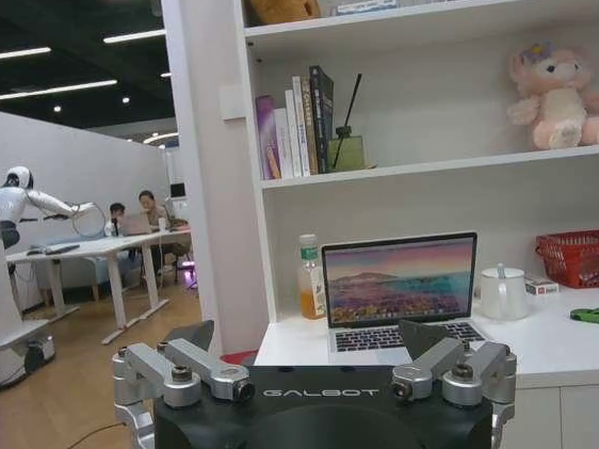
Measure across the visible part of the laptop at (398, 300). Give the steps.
Physical size ≈ 29.6 cm
Opposite edges: (327, 306), (472, 294)
Size in pixels = √((472 - 327)² + (306 - 294)²) = 145 px
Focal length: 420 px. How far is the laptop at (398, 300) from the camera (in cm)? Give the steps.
Depth = focal length × physical size / size in pixels = 420 × 29.6 / 145 = 85.7 cm
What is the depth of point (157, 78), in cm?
648.4
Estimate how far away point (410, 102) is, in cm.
116.0
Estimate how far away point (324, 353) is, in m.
0.809
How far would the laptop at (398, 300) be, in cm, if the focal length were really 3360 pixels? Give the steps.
Depth = focal length × physical size / size in pixels = 3360 × 29.6 / 145 = 685.9 cm
